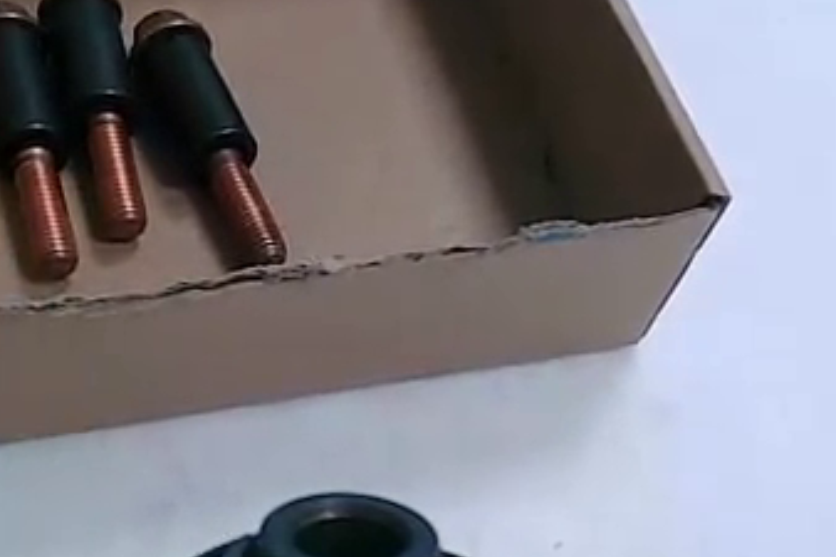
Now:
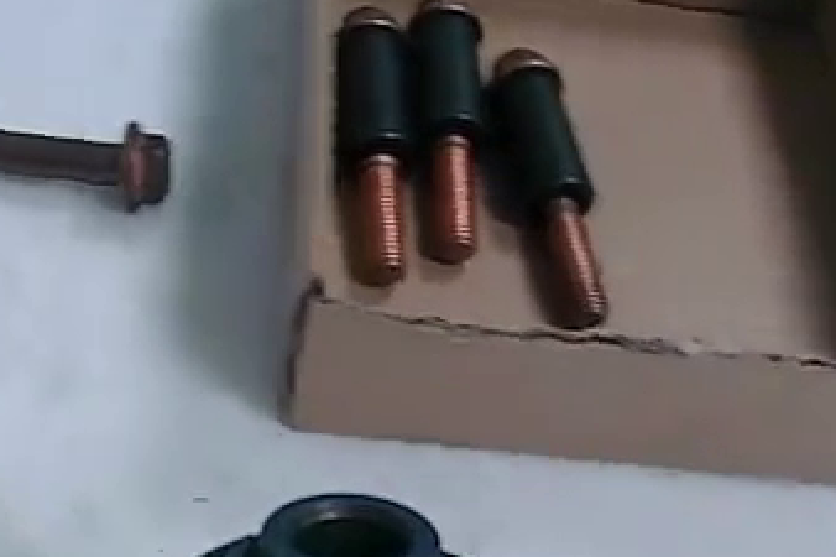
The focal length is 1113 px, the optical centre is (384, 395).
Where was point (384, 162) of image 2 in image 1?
[35, 154]
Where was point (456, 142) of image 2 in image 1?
[106, 119]
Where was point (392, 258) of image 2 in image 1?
[58, 250]
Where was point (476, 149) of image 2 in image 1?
[129, 122]
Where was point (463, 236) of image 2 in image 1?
[129, 211]
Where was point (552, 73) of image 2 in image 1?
[196, 29]
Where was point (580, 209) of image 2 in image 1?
[243, 157]
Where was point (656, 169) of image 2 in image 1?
[320, 101]
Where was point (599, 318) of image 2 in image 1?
[277, 258]
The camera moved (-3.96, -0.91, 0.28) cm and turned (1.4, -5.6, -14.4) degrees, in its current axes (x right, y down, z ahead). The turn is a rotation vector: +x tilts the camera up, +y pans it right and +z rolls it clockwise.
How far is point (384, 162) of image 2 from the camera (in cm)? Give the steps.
Same point in image 1: (35, 154)
Lens distortion: small
With the camera's turn undone = (35, 154) rotated by (-1.4, 5.6, 14.4) degrees = (217, 124)
Disparity in x = 217 − 384 = -167 px
Pixels from centre = 217 − 384 = -167 px
Depth = (focal length × move right − pixels from centre × move ahead) ÷ disparity = (1113 × (-3.96) − (-167) × 0.28) ÷ (-167) = (-4407.48 − (-46.76)) ÷ (-167) = -4360.72 ÷ (-167) = 26.1 cm
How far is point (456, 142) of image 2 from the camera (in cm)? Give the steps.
Same point in image 1: (106, 119)
Lens distortion: small
With the camera's turn undone = (106, 119) rotated by (-1.4, 5.6, 14.4) degrees = (291, 106)
Disparity in x = 291 − 456 = -165 px
Pixels from centre = 291 − 384 = -93 px
Depth = (focal length × move right − pixels from centre × move ahead) ÷ disparity = (1113 × (-3.96) − (-93) × 0.28) ÷ (-165) = (-4407.48 − (-26.04)) ÷ (-165) = -4381.44 ÷ (-165) = 26.6 cm
